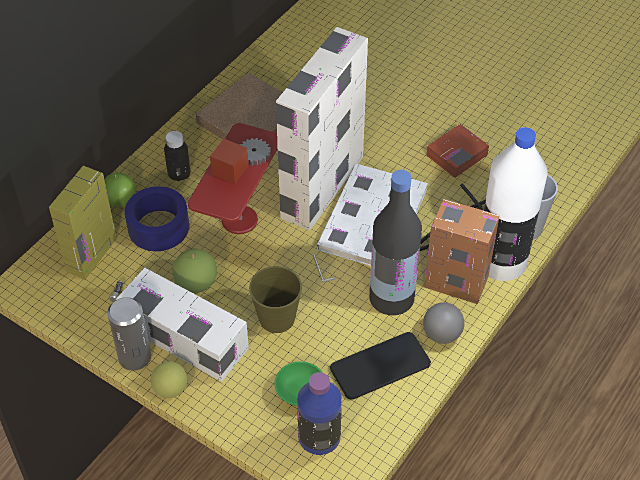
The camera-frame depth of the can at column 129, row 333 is 1.83 meters.
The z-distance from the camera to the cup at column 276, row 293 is 1.98 meters.
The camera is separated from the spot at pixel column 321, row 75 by 1.93 meters.
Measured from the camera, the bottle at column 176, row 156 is 2.12 meters away.
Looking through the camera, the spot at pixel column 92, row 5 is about 2.02 meters away.
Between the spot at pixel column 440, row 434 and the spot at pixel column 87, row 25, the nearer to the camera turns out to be the spot at pixel column 87, row 25.
